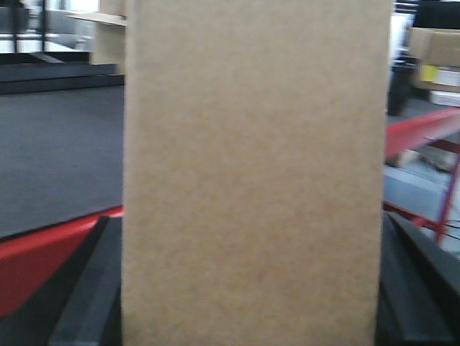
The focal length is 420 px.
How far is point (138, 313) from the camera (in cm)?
8.4
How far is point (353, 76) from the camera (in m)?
0.102
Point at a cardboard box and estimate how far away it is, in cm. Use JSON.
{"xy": [259, 150], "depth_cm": 10.8}
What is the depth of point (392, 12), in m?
0.097
